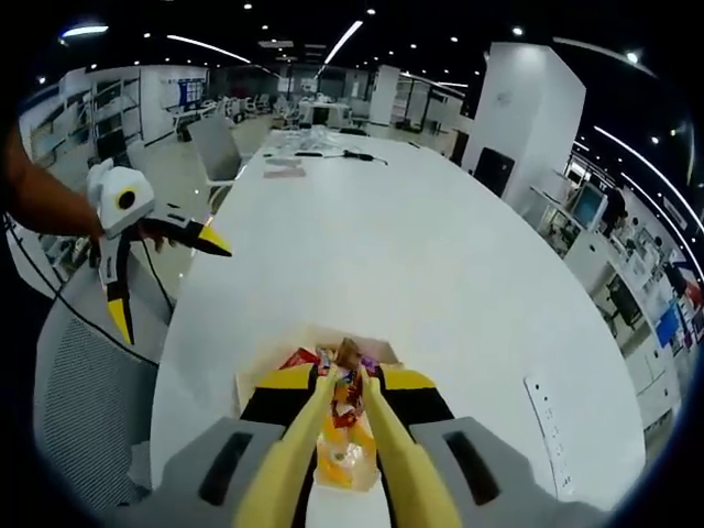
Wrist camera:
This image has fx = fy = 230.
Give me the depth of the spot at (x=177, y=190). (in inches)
I'd say 93.0 in.
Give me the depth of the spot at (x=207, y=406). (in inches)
I'd say 8.3 in.
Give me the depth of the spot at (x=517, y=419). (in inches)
I'd say 9.1 in.
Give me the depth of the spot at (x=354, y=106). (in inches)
I'd say 202.1 in.
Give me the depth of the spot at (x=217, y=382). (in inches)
I'd say 9.4 in.
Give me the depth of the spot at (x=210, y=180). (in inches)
I'd say 40.6 in.
